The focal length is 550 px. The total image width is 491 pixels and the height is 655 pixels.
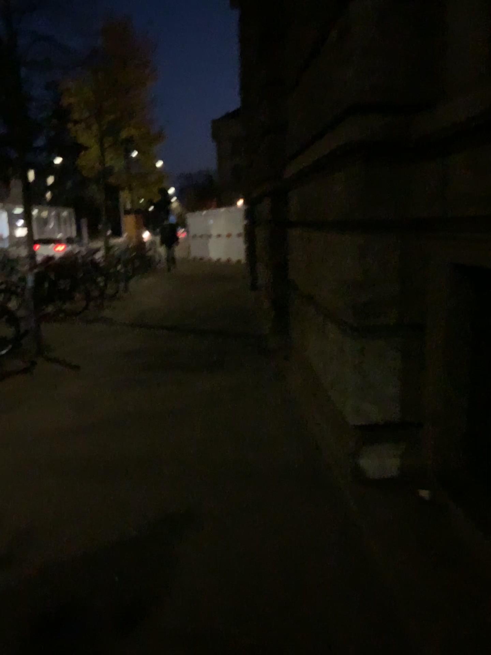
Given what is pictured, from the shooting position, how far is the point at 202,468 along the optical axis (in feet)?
10.1

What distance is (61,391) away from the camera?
4730 mm

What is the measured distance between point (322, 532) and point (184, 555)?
0.60 metres

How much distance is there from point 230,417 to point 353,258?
5.44 ft

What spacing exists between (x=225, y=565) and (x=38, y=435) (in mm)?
2044

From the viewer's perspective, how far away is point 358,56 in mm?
2471

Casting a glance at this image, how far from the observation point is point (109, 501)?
109 inches

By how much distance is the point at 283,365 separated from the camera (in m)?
4.92

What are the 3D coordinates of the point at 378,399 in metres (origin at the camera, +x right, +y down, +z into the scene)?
(0.67, 0.39, 2.73)

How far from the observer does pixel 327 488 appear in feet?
9.00

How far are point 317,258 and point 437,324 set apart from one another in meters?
0.88

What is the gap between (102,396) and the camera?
452 cm

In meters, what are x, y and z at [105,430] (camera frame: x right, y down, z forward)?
(-0.96, 0.75, 3.76)

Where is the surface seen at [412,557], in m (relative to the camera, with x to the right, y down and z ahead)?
(0.65, 0.92, 2.13)

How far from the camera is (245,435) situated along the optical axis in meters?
3.53

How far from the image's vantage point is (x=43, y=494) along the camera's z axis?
290cm

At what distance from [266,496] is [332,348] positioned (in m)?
0.86
